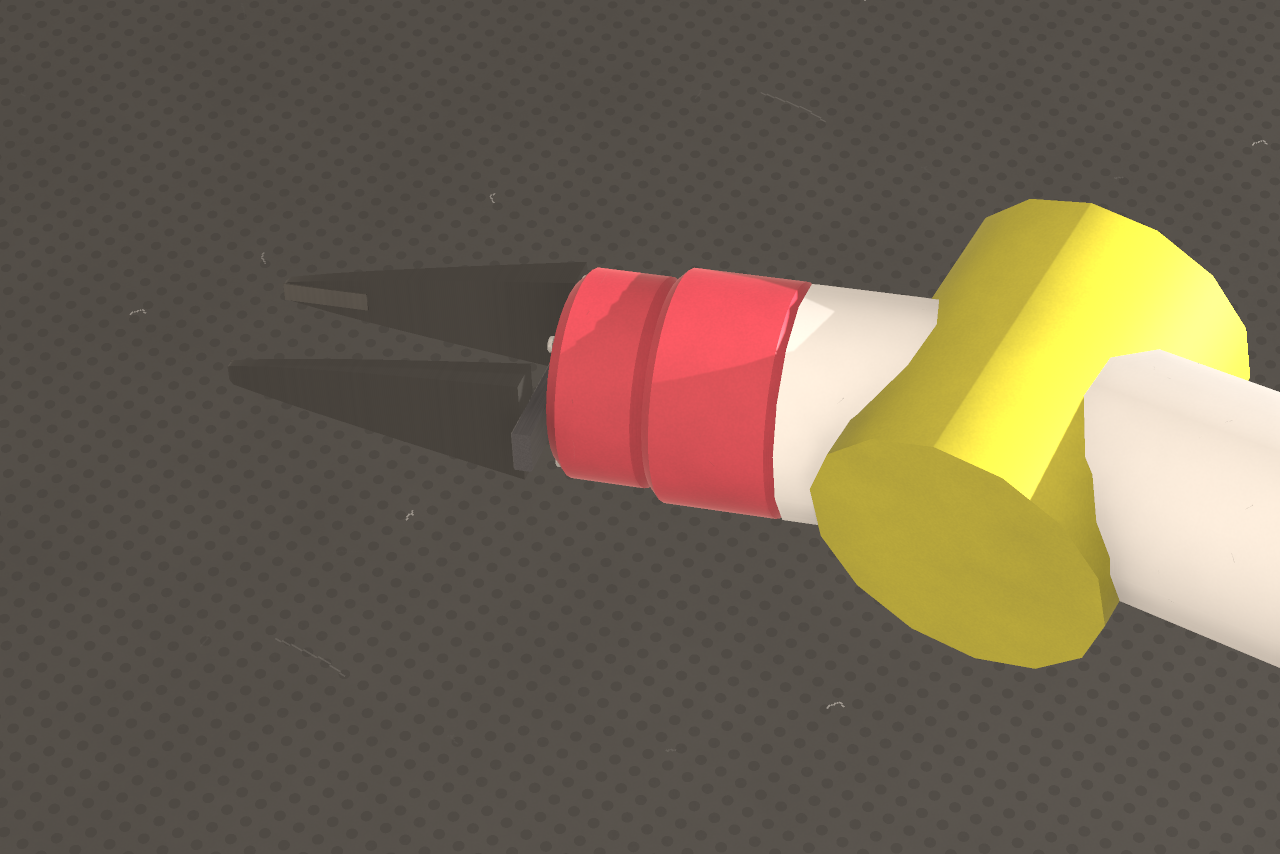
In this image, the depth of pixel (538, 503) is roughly one hundred twenty-seven centimetres.
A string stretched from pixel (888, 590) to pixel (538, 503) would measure thirty-four centimetres.
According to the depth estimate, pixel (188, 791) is one hundred nineteen centimetres from the camera.
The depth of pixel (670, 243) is one hundred thirty-five centimetres.
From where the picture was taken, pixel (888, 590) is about ninety-five centimetres away.
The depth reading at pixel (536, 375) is one hundred thirty-one centimetres.
